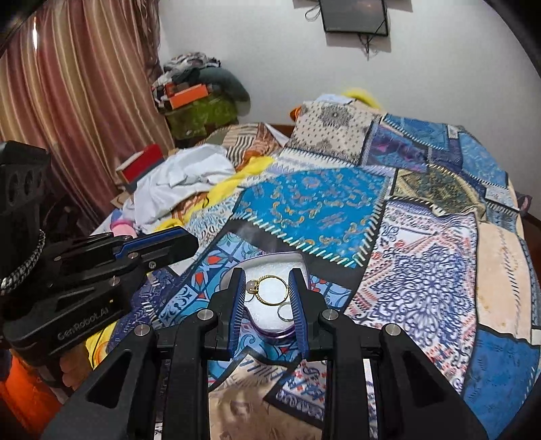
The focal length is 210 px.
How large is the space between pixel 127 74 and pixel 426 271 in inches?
81.01

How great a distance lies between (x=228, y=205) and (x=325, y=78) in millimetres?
1322

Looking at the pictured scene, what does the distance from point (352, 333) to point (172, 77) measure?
71.44 inches

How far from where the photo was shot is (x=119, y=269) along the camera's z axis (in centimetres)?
9.3

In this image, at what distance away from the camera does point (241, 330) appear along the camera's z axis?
0.206m

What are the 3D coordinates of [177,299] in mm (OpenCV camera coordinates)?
(-115, 100, 250)

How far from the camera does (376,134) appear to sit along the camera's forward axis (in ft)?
1.665

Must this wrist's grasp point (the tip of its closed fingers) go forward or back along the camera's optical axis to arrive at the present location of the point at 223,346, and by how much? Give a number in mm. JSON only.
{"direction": "back", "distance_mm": 64}

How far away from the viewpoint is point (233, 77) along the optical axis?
51.15 inches

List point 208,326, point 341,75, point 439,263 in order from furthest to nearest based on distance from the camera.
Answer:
point 341,75, point 439,263, point 208,326

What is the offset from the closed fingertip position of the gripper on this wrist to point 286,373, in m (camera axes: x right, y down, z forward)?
(0.018, 0.085, 0.009)

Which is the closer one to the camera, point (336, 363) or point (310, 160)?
point (336, 363)

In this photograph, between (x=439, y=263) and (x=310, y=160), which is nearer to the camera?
(x=439, y=263)

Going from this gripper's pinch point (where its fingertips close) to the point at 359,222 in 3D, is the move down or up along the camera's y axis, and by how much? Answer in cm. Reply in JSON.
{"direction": "up", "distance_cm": 3.8}

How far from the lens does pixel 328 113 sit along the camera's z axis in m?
0.543

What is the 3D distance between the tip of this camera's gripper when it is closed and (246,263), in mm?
113

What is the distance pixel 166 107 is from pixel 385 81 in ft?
5.231

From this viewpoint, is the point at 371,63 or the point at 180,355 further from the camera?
the point at 371,63

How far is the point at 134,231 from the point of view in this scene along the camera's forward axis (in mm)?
609

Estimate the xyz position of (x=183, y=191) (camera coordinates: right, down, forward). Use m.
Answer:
(-0.278, -0.113, 0.685)

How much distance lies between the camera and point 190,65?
3.898 ft

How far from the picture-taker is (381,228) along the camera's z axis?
0.866 ft

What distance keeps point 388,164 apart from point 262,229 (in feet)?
1.421

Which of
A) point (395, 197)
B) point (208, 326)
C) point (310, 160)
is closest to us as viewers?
point (208, 326)

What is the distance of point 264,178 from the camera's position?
1.684ft

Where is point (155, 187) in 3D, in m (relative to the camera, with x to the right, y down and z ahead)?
(-0.422, -0.142, 0.725)

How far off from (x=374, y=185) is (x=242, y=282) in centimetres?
35.6
